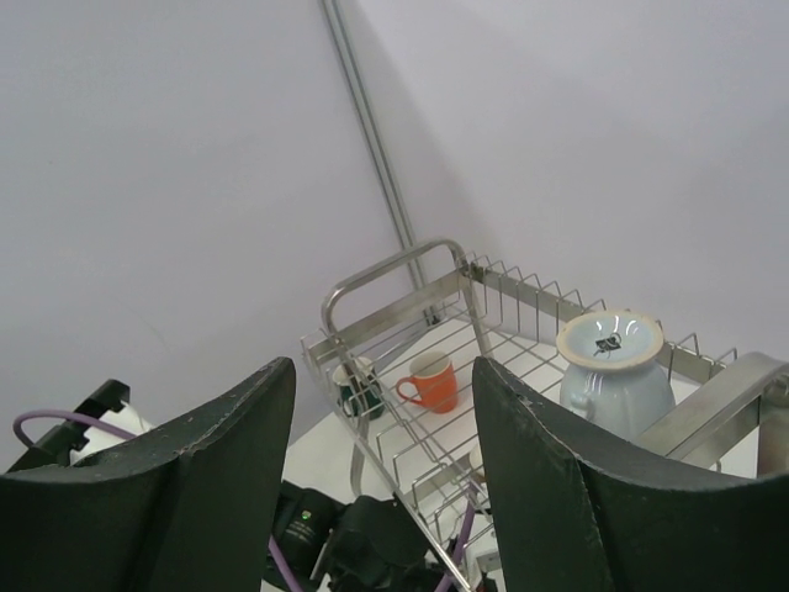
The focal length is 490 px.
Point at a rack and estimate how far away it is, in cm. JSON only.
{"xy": [737, 397], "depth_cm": 27.0}
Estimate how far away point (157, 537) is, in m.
0.061
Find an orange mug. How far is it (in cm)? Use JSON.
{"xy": [434, 381], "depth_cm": 89.2}
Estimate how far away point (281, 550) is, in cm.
41.6
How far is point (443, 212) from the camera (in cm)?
103.7
